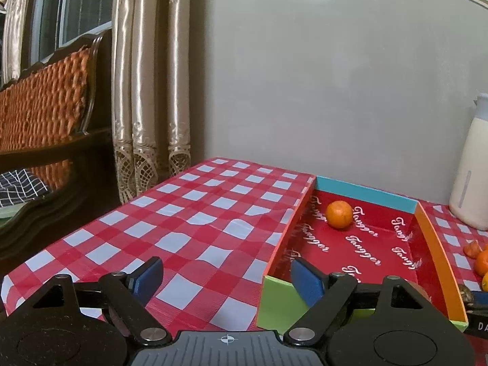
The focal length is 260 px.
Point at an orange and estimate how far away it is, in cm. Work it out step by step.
Position in the image: (339, 217)
Edge pixels: (339, 200), (339, 229)
Size in the image = 229 - 200 = 29 px
True size: about 3.7 cm
Distance from the camera = focal length * true size / size in the image = 260 * 3.7 / 29 = 33.2 cm
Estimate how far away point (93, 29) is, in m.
0.801
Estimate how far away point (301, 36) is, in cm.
46.8
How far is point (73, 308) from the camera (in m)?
0.065
